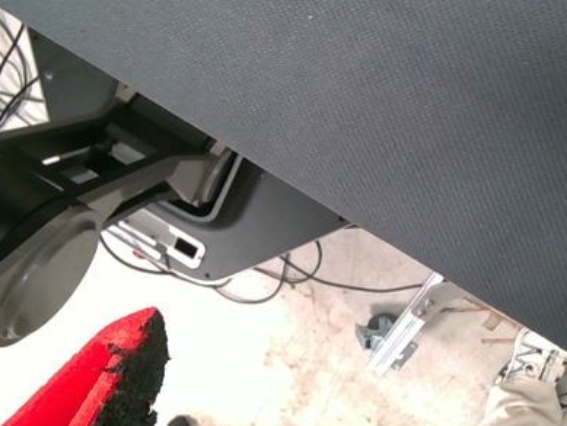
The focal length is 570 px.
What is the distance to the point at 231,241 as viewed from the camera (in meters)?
0.890

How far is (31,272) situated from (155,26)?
1.127 feet

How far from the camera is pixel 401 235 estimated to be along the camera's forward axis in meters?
0.137

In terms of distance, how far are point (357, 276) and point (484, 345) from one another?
31.4cm

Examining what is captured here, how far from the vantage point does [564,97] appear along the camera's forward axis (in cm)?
10.8

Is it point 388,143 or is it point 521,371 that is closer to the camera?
point 388,143

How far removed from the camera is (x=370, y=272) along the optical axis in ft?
4.006

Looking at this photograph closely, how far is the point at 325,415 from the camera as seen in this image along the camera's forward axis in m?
1.493

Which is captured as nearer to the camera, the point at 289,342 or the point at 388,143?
the point at 388,143

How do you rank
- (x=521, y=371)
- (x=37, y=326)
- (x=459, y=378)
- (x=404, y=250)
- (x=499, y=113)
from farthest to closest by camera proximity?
(x=459, y=378)
(x=521, y=371)
(x=37, y=326)
(x=404, y=250)
(x=499, y=113)

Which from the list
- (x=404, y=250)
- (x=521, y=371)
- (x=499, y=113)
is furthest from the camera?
(x=521, y=371)

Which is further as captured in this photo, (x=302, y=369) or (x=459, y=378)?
(x=302, y=369)

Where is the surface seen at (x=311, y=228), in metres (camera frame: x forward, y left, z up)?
(0.824, -0.042, -0.022)

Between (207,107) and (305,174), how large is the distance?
3.0cm

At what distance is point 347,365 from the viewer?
137.8 centimetres

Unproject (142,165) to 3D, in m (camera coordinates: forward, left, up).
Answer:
(0.623, 0.151, 0.051)

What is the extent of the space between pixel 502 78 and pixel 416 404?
1.369 metres

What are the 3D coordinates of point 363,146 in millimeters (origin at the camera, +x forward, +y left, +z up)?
(130, -19, 15)

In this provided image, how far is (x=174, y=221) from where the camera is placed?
0.905 metres

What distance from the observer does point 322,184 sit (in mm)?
139

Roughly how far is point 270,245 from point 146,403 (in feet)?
2.567

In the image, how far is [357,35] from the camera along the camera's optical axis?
119 millimetres

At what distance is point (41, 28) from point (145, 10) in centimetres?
3.3
